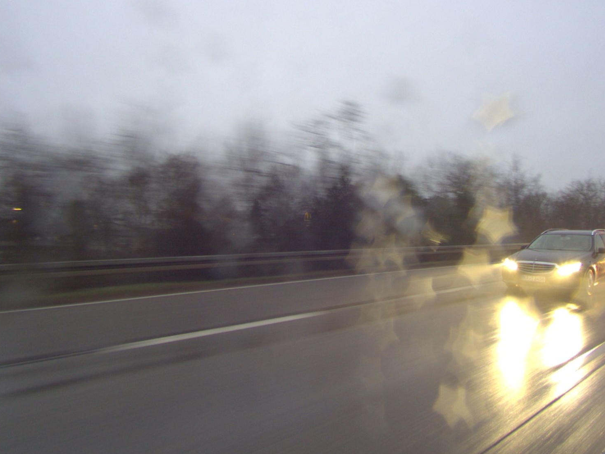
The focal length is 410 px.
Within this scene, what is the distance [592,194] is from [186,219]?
1687 inches

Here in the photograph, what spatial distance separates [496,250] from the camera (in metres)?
23.8

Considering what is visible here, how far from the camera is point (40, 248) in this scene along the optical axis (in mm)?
11221

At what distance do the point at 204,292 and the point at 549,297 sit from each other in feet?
25.4

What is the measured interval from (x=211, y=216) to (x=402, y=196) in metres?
12.3

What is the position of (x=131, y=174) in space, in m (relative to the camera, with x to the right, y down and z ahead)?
(-5.09, -1.50, 12.18)

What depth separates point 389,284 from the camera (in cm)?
1051

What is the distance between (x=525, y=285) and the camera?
10159 mm

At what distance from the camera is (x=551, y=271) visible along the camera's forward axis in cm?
923

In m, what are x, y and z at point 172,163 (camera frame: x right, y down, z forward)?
(-4.23, -1.99, 13.39)

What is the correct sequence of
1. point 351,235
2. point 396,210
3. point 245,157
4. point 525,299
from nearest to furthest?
1. point 525,299
2. point 245,157
3. point 351,235
4. point 396,210

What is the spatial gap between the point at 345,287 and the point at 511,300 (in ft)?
12.4

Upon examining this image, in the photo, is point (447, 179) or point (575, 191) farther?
point (575, 191)

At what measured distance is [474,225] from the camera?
2360cm

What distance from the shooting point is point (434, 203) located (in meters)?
23.8

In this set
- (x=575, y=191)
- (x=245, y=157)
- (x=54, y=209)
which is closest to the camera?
(x=54, y=209)

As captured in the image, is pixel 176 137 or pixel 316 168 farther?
pixel 316 168

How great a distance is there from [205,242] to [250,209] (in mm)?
2174

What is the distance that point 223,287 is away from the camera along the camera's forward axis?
32.1 feet

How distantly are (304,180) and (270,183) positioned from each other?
64.3 inches

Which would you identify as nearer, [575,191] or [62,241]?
[62,241]

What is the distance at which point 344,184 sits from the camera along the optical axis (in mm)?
17034

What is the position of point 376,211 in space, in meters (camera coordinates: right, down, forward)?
(3.76, -0.75, 20.64)
